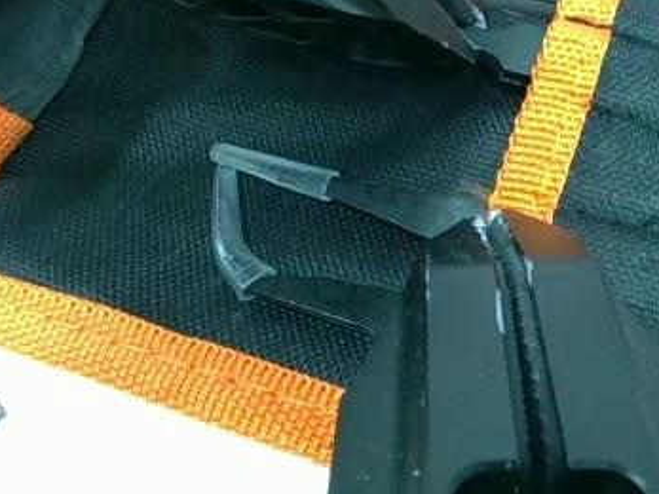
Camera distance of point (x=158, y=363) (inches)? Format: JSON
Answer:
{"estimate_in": 4.2}
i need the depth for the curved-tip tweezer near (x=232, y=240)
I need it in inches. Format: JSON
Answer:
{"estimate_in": 4.6}
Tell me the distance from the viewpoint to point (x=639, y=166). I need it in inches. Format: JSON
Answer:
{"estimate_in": 4.3}
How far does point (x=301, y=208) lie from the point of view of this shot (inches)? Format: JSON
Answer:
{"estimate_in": 4.7}
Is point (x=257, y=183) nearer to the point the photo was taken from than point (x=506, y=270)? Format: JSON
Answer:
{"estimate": false}
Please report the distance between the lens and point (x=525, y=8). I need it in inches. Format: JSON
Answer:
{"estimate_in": 5.2}
